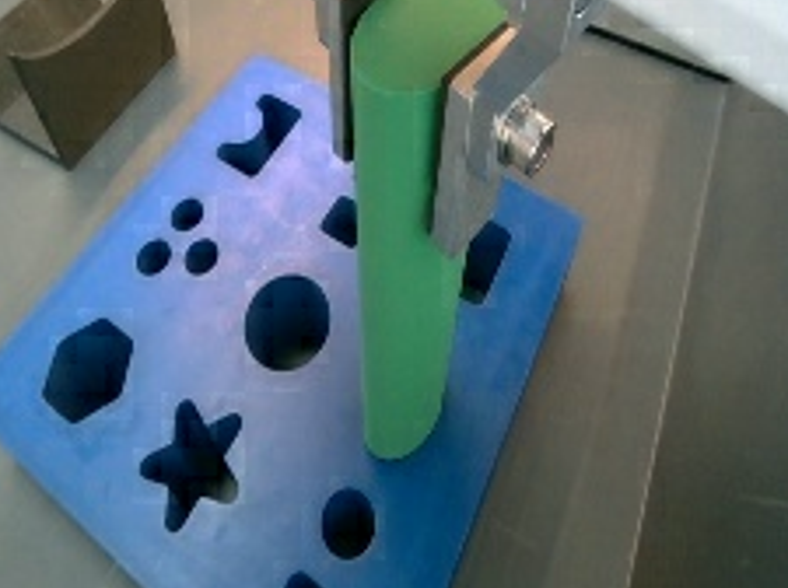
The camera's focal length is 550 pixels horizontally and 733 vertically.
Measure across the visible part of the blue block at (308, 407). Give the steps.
Actual span ~ 23.0 cm
Edges: (60, 281), (482, 495)
Span in pixels = sqrt((482 - 60)**2 + (495 - 281)**2) = 473 px
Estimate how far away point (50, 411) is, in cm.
25.6
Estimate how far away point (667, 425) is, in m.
0.293
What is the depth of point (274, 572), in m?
0.221
